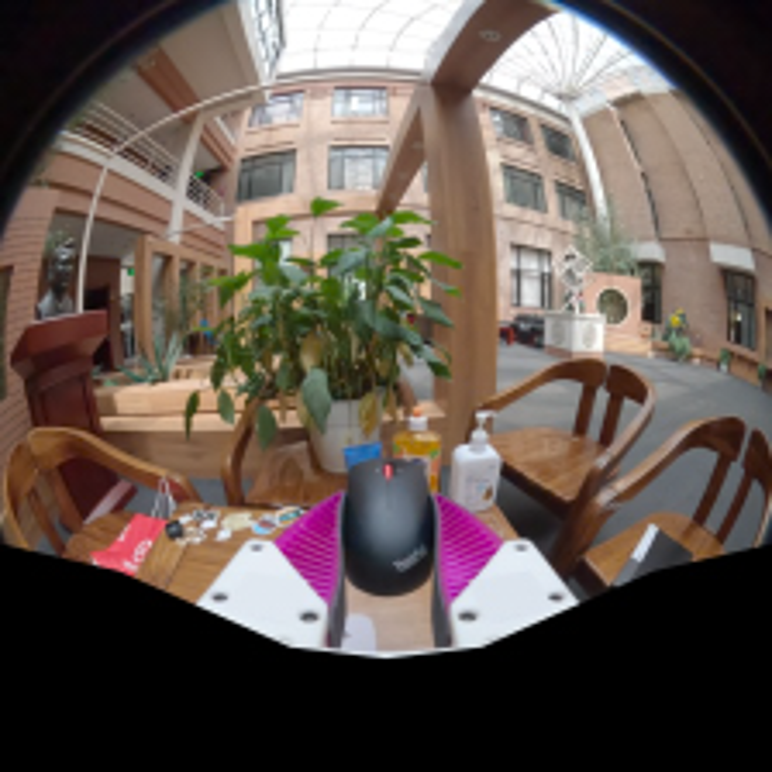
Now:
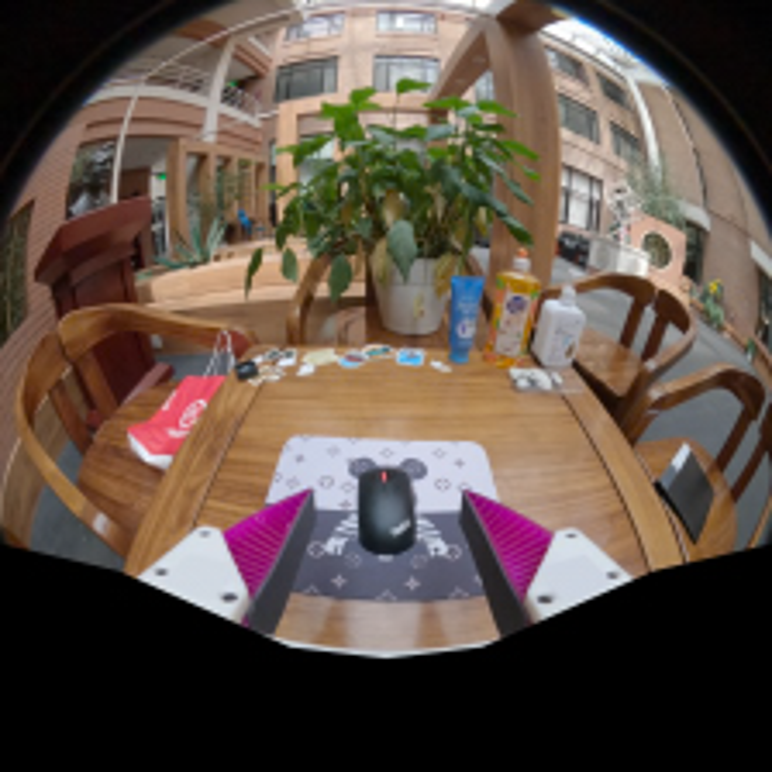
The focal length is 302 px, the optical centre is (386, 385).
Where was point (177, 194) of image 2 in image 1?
[143, 298]
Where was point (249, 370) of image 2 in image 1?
[177, 530]
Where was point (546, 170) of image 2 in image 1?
[481, 267]
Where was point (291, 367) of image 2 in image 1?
[212, 529]
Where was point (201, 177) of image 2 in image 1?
[166, 281]
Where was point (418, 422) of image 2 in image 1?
hidden
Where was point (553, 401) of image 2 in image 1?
hidden
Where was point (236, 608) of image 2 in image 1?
on the gripper
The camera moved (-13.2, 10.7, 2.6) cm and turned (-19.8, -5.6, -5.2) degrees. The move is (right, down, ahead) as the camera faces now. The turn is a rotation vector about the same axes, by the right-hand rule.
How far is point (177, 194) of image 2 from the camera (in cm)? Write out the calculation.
Same point in image 1: (143, 298)
Lens distortion: too large to triangulate
Estimated depth ≈ 333.5 cm
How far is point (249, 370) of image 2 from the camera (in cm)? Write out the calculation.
Same point in image 1: (177, 530)
Lens distortion: too large to triangulate
Estimated depth ≈ 49.1 cm
